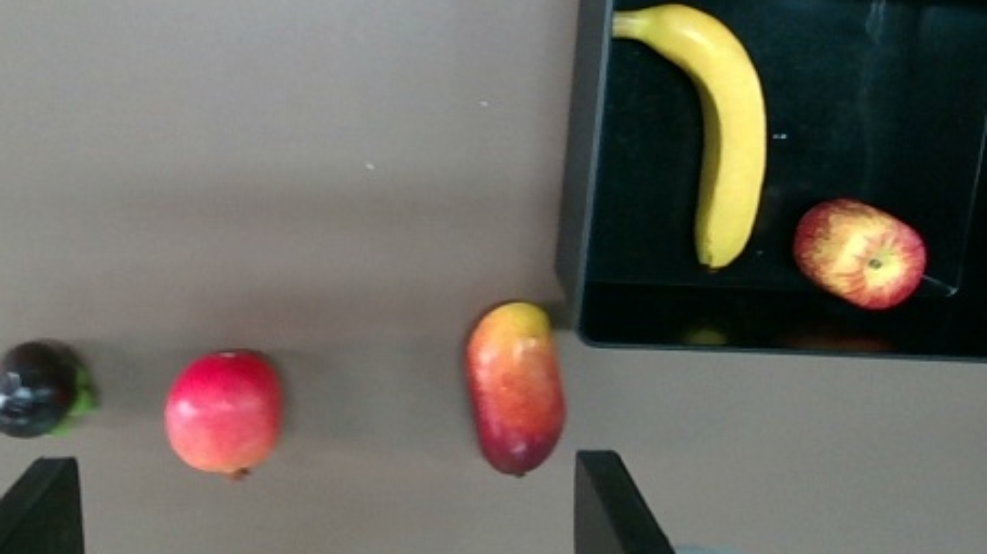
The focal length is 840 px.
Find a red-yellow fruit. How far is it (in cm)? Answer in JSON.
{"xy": [511, 351], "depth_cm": 55.7}
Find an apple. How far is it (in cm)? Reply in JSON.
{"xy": [851, 249], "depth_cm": 53.8}
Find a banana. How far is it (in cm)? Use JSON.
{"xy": [689, 37], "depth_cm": 53.5}
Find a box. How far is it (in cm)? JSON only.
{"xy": [914, 76], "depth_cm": 58.4}
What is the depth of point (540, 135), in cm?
58.2
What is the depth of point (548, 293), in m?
0.600
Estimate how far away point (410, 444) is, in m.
0.613
